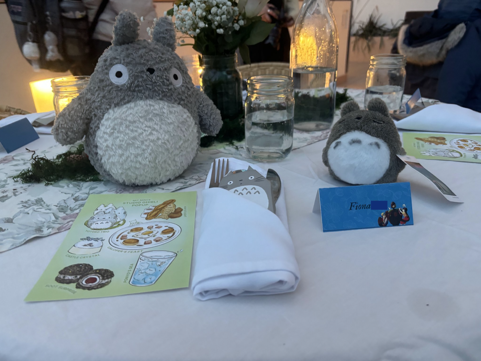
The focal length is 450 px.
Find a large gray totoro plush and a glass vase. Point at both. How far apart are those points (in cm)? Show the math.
Large gray totoro plush: at (138, 109), depth ≈ 58.2 cm
Glass vase: at (222, 84), depth ≈ 80.1 cm
Difference across the image ≈ 12.8 cm
Depth difference = 80.1 − 58.2 = 21.9 cm
Total distance = √(difference across the image² + depth difference²) = √(12.8² + 21.9²) = 25.4 cm
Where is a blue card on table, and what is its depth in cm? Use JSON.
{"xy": [364, 206], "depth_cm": 52.5}
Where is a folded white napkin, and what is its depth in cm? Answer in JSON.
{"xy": [243, 245], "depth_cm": 44.7}
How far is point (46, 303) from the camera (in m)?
0.435
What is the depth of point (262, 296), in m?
0.434
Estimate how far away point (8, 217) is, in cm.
56.9
